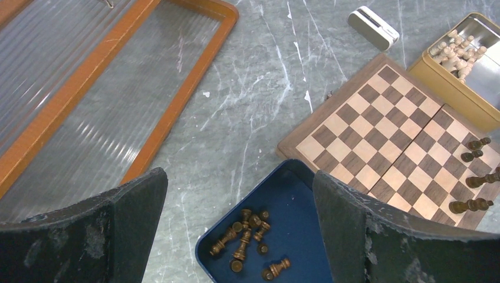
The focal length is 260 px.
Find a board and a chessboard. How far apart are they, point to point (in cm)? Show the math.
Board: at (355, 135), depth ≈ 40.7 cm
Chessboard: at (422, 184), depth ≈ 38.6 cm
Difference in the image plane ≈ 12.1 cm
Depth difference = 40.7 - 38.6 = 2.1 cm
Straight-line distance = √(difference in the image plane² + depth difference²) = √(12.1² + 2.1²) = 12.3 cm
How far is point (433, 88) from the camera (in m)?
0.466
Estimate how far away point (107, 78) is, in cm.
43.2
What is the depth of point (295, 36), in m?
0.504
